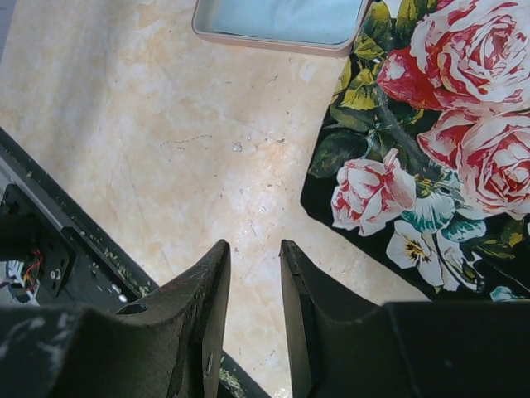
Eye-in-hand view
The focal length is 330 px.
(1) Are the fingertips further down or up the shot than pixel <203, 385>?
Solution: up
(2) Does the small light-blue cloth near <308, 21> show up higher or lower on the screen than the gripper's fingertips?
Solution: higher
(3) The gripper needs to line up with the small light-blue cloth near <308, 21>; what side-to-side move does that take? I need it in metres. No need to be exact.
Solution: right 0.04 m
